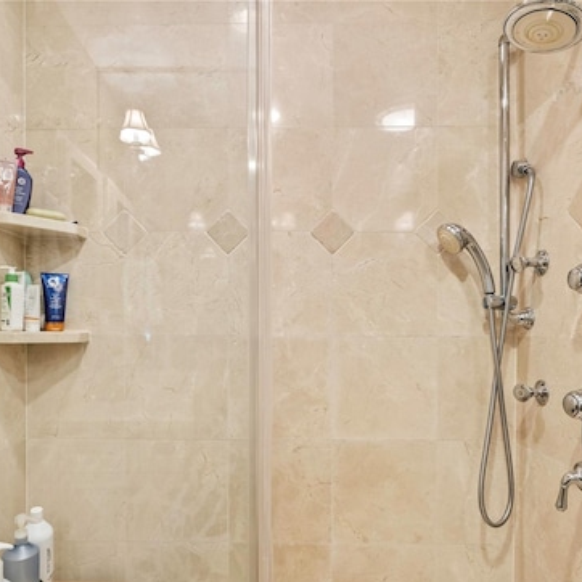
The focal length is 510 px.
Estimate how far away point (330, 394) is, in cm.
166.5
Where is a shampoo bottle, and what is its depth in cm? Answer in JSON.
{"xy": [24, 579], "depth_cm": 117.7}
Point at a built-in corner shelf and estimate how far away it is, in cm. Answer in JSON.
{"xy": [32, 225], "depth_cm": 115.0}
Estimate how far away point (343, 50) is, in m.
1.630
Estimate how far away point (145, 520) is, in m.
1.205
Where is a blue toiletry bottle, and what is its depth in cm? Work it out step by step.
Pixel: (23, 182)
Opposite edges: (21, 213), (23, 148)
Size in the image = √((23 - 21)² + (213 - 148)²) = 65 px
Actual size ≈ 14.7 cm
Depth = focal length × actual size / size in the image = 510 × 14.7 / 65 = 115.3 cm
